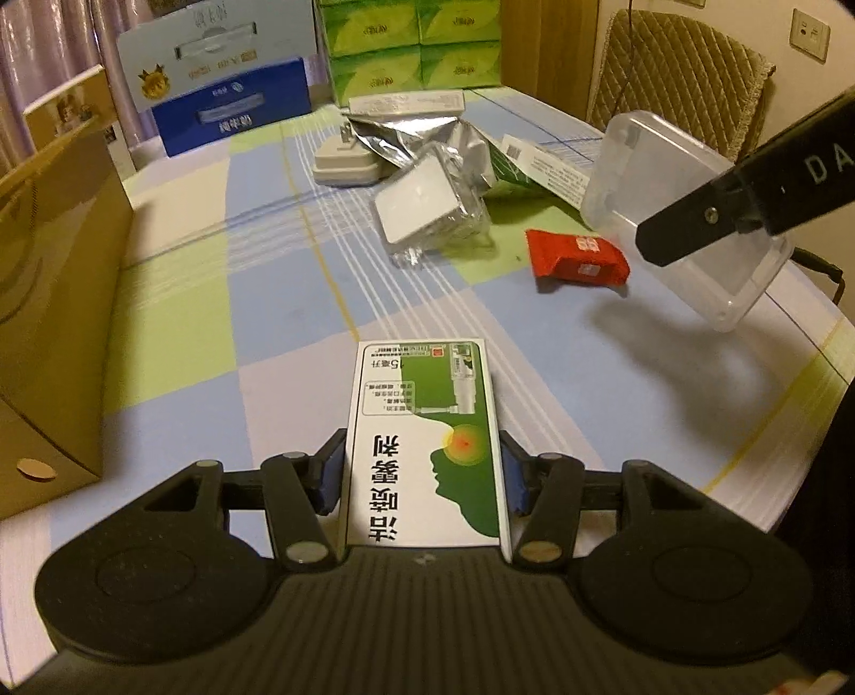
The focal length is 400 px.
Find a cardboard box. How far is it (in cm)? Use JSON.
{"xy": [422, 481], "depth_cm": 12.4}
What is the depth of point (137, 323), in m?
0.24
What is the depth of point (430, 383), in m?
0.15
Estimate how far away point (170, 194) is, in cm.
37.0
